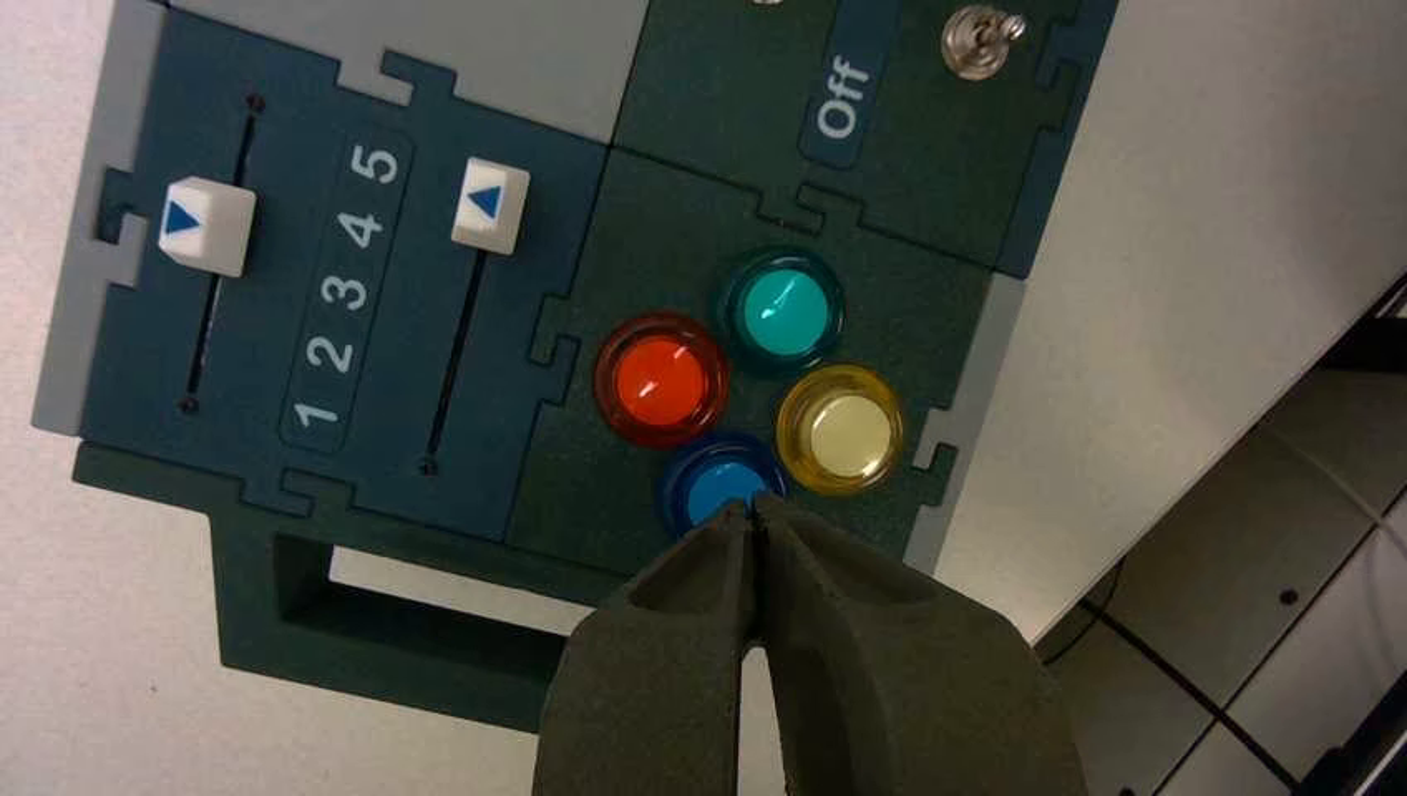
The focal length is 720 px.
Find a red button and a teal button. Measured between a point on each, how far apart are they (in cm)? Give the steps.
Red button: at (661, 365), depth ≈ 16.8 cm
Teal button: at (783, 302), depth ≈ 16.9 cm
Gap in the image plane ≈ 3.2 cm
Depth gap = 16.9 - 16.8 = 0.1 cm
Straight-line distance = sqrt(gap in the image plane^2 + depth gap^2) = sqrt(3.2^2 + 0.1^2) = 3.2 cm
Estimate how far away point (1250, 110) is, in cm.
26.9
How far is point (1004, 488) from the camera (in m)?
0.279
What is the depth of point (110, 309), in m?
0.161
